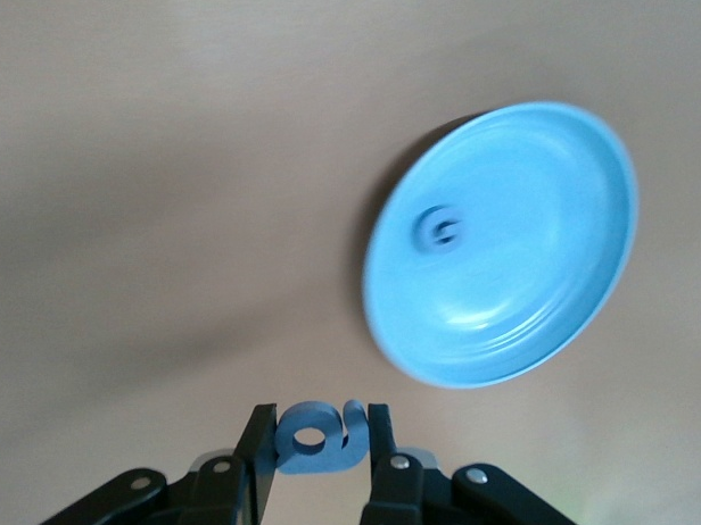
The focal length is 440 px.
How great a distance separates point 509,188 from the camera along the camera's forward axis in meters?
0.285

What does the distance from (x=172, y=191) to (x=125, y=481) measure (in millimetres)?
159

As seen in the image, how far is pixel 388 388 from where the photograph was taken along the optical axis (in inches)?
12.91

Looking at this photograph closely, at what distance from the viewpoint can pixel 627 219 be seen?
30.3 cm

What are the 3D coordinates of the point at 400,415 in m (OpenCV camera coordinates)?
(0.039, 0.120, 0.343)

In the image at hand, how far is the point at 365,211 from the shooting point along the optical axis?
0.267 m

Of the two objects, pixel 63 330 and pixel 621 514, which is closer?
pixel 63 330

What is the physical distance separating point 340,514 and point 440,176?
292 mm

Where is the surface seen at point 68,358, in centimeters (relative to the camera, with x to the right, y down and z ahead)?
(-16.1, 5.5, 24.8)

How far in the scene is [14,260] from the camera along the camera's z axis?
0.221m

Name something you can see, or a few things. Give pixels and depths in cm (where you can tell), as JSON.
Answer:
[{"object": "blue plate", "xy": [552, 221], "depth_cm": 30.6}, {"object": "blue letter", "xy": [314, 433]}]

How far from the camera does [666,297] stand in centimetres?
38.2

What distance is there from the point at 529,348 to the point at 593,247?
0.287ft

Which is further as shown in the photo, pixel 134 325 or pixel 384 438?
pixel 134 325

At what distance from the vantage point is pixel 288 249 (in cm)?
26.2

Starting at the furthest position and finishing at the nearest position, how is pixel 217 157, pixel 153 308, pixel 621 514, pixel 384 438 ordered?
pixel 621 514 → pixel 153 308 → pixel 217 157 → pixel 384 438

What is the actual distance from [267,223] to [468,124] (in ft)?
0.407

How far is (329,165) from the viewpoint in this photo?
0.250 m
